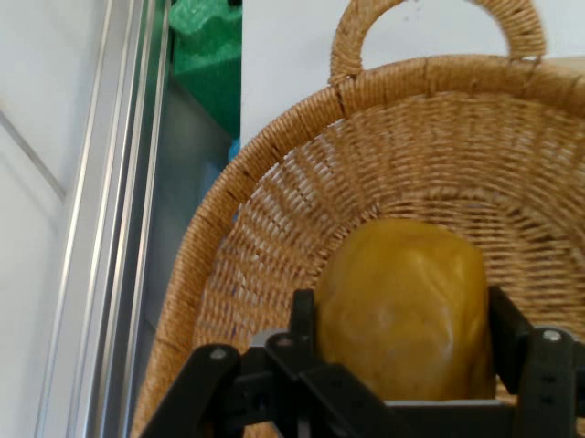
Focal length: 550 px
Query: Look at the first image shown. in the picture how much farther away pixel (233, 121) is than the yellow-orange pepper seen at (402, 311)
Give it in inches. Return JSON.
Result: {"result_in": 22.0}
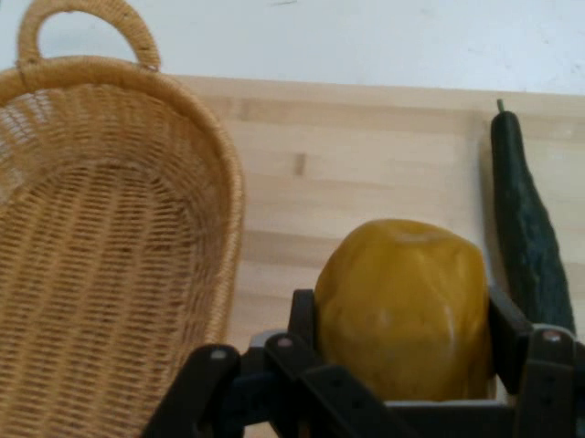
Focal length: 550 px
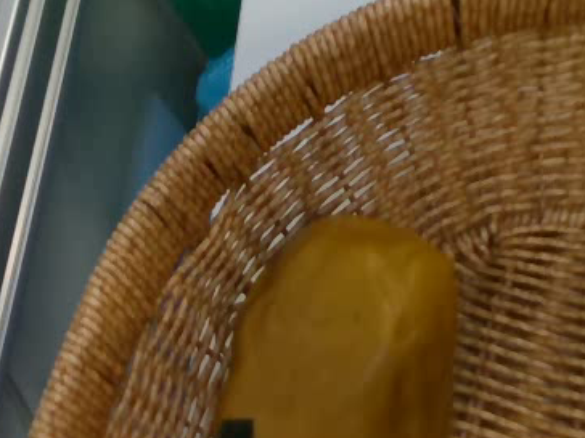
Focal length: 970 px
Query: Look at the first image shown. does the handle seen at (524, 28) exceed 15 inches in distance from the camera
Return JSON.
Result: {"result": false}
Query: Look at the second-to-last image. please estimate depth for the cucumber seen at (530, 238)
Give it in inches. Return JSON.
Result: {"result_in": 13.4}
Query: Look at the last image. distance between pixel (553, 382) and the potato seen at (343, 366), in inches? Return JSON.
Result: {"result_in": 2.9}
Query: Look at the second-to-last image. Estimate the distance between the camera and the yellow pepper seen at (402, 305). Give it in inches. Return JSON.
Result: {"result_in": 5.8}
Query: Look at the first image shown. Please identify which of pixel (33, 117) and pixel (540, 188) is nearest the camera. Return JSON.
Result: {"result": "pixel (540, 188)"}
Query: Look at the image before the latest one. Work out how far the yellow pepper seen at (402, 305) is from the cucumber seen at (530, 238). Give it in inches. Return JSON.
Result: {"result_in": 8.8}
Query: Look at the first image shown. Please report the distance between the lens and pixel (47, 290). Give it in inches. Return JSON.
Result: {"result_in": 19.4}
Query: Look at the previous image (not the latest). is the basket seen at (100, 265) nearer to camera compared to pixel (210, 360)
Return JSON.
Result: {"result": false}
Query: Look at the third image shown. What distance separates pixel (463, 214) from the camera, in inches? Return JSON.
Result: {"result_in": 12.2}
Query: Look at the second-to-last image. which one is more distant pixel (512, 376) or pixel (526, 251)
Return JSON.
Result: {"result": "pixel (526, 251)"}
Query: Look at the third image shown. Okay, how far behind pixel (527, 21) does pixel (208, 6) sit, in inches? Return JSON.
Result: {"result_in": 14.7}
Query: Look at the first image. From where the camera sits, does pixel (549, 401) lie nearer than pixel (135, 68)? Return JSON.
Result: {"result": true}
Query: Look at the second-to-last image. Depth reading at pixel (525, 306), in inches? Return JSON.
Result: {"result_in": 12.9}
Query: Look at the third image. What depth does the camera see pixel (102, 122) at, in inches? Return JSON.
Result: {"result_in": 24.3}
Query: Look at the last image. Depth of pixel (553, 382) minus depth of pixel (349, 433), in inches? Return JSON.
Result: {"result_in": 1.6}
